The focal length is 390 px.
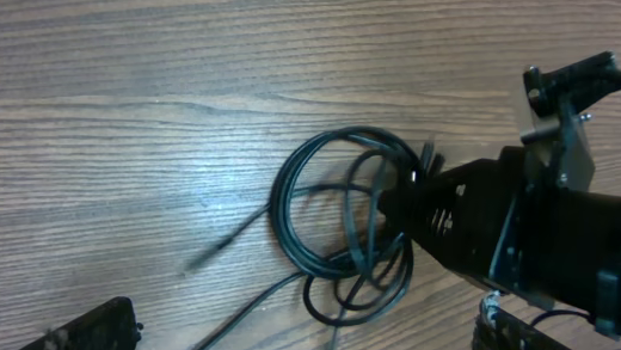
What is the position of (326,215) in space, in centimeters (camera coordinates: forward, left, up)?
(30.9, -1.3, -3.2)

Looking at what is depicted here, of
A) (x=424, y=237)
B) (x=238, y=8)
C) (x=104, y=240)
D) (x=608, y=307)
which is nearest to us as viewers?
(x=608, y=307)

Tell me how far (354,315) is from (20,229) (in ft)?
0.78

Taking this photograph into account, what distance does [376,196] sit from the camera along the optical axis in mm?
327

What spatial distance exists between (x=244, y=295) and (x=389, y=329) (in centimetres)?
12.3

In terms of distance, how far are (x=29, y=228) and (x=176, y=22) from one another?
175 millimetres

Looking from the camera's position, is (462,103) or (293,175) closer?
(293,175)

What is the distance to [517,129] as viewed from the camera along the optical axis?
398 mm

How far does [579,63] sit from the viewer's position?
206 mm

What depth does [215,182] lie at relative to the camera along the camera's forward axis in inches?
11.17

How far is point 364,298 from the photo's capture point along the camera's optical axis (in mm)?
308

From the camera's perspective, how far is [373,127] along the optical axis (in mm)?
338

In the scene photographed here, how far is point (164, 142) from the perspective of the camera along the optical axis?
276mm

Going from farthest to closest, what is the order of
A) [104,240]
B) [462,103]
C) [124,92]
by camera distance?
[462,103]
[124,92]
[104,240]

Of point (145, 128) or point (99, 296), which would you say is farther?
point (145, 128)

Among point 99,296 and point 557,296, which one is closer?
point 557,296

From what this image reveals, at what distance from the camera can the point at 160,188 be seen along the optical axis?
0.27 meters

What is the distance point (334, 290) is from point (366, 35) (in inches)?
8.83

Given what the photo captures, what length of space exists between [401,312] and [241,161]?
0.18 metres

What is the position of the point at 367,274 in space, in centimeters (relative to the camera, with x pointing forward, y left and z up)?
(31.2, -4.6, -8.0)

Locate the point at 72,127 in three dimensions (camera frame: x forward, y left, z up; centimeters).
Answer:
(25.7, 15.9, 3.2)

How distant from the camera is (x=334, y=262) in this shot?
30.3cm

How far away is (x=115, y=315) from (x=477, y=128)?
367 millimetres
